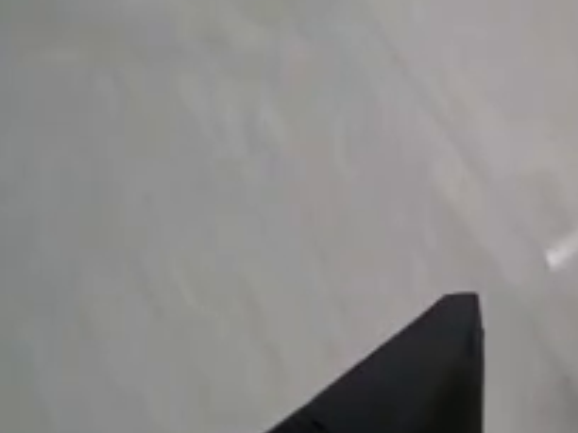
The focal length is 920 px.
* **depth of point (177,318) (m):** 0.281
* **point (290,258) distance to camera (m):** 0.261
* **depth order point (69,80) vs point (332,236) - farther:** point (69,80)
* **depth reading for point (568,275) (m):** 0.218
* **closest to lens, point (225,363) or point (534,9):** point (534,9)
